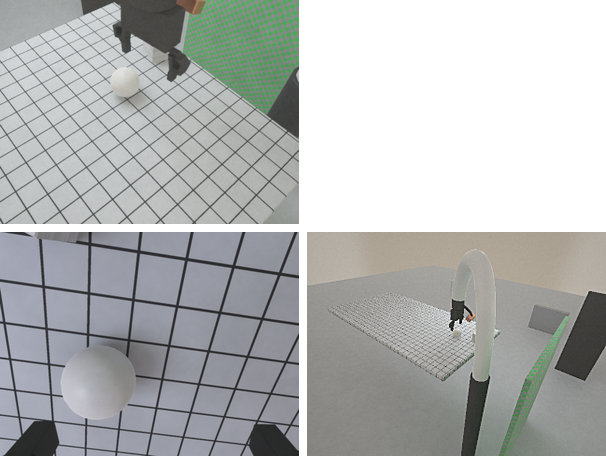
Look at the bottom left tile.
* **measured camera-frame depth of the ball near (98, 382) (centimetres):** 13.4
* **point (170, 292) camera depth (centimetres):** 16.0
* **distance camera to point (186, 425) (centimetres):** 21.7
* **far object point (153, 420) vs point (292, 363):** point (153, 420)
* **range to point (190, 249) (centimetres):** 14.7
